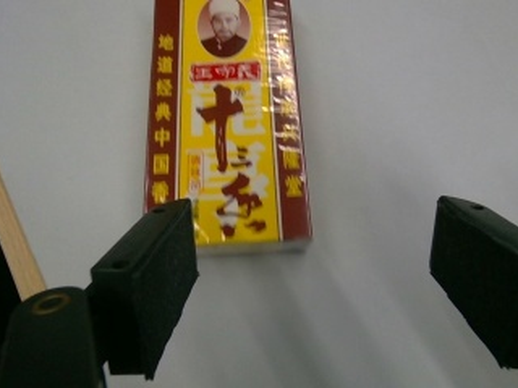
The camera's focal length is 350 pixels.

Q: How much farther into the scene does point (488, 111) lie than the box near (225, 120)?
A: 2.8 cm
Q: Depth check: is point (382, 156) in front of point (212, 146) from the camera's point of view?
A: No
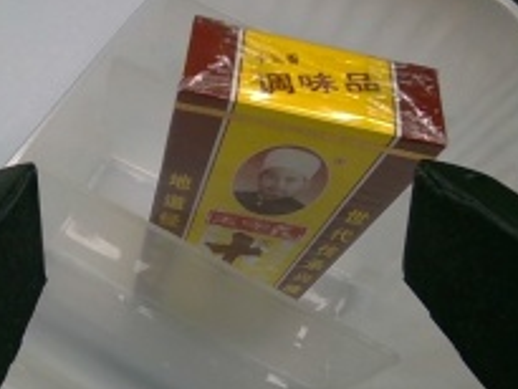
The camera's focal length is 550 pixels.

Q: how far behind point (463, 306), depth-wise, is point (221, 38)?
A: 3.4 cm
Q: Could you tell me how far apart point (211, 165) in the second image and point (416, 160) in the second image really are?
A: 4.7 cm
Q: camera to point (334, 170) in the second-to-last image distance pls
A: 15.5 cm
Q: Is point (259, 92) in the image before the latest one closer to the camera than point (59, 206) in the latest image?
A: Yes
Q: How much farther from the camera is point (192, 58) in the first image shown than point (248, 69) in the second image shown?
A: 2.4 cm
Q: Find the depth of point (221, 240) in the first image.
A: 12.6 cm
